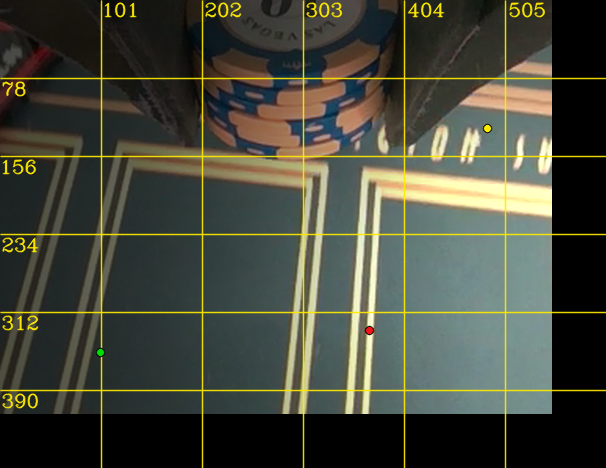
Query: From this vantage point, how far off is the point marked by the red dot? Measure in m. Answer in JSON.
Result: {"value_m": 0.226}
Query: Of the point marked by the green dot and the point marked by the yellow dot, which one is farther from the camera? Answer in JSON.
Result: {"value": "point marked by the yellow dot"}
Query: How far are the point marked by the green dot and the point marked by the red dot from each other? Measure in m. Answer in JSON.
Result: {"value_m": 0.089}
